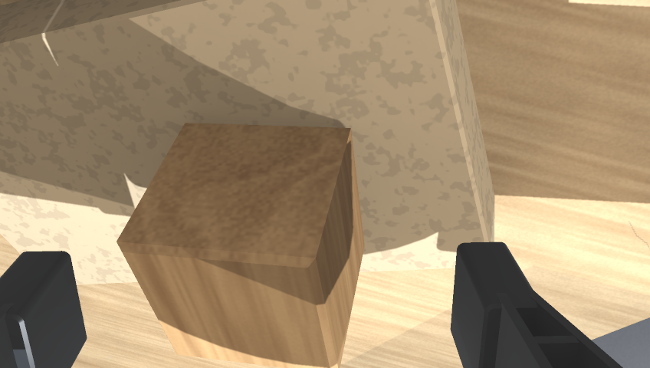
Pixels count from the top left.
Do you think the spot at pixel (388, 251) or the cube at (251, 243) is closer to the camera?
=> the cube at (251, 243)
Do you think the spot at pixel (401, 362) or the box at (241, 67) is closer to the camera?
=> the box at (241, 67)
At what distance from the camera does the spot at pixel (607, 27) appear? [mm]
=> 124 mm
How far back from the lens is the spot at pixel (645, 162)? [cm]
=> 14.5 cm
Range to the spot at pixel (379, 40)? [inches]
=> 4.2 in
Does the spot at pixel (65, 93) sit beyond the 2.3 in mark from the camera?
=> yes
